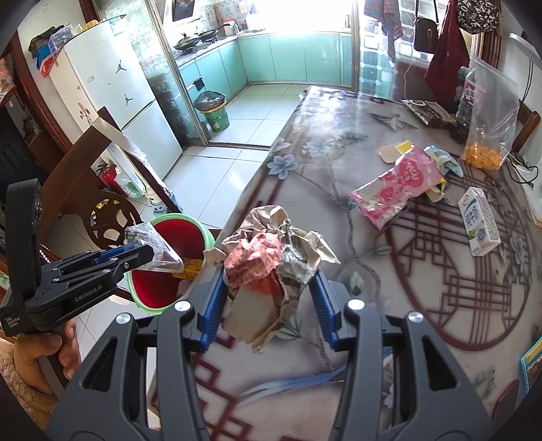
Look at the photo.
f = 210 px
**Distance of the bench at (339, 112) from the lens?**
478 mm

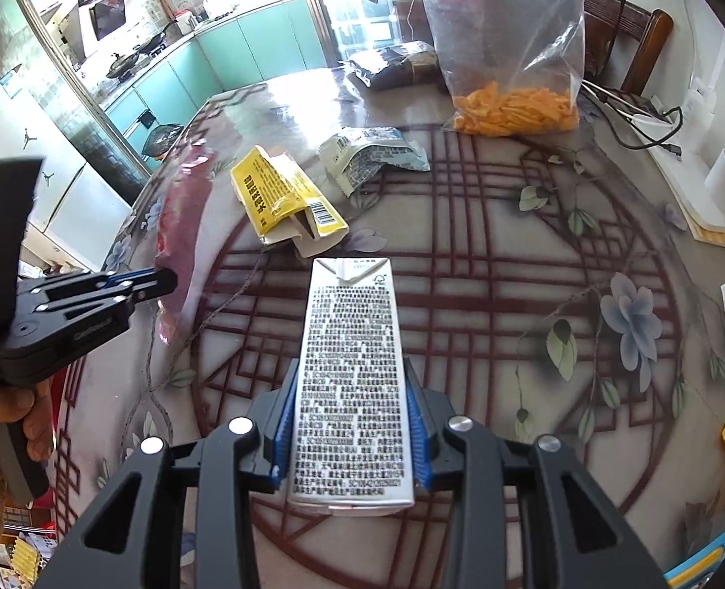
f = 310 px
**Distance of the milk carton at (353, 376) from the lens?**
101 mm

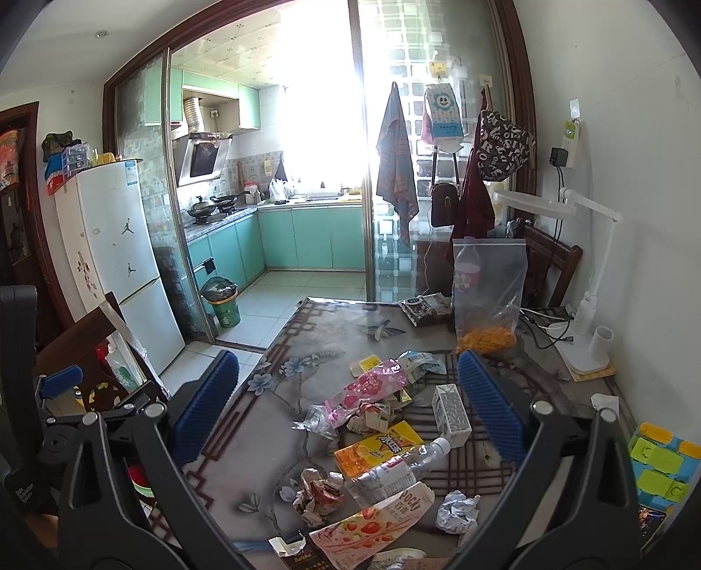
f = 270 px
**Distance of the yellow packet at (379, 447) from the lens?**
349 mm

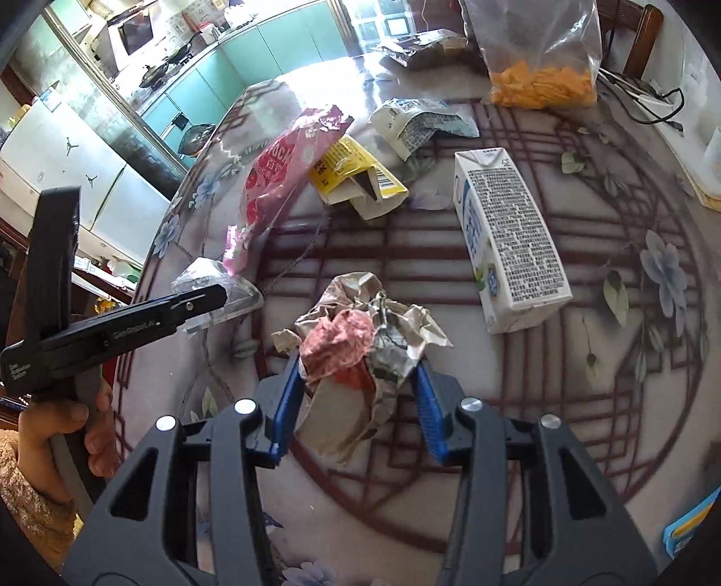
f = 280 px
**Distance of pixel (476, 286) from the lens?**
177 mm

